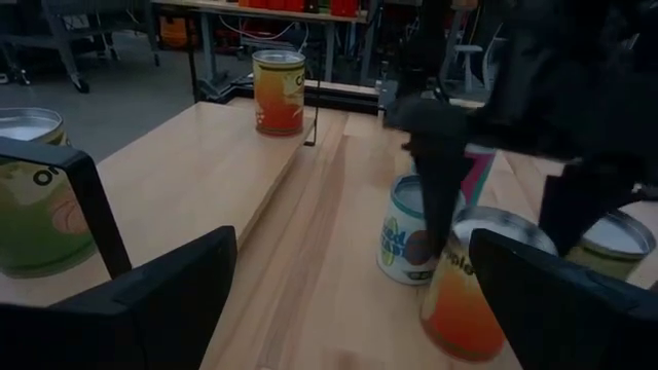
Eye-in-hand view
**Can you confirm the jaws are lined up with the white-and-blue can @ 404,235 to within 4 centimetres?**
No.

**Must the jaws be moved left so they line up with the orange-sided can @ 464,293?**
No.

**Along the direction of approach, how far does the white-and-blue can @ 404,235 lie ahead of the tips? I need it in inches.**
6.1

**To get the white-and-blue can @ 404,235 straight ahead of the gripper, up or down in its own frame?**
down

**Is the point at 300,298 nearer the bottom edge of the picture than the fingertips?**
Yes.

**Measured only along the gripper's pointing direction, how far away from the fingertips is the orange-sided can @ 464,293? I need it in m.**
0.086

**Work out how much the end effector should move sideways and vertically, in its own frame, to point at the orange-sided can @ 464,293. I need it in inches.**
3.0 to the right and 3.3 down

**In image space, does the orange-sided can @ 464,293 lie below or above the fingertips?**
Below.

